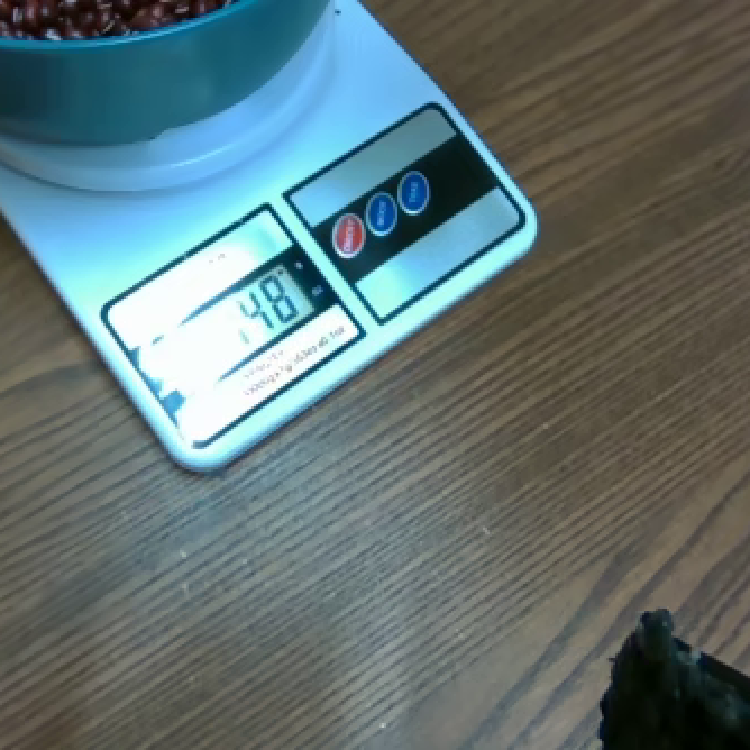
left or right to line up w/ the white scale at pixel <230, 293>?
Left.
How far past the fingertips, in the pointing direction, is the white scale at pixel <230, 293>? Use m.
Around 0.160 meters.
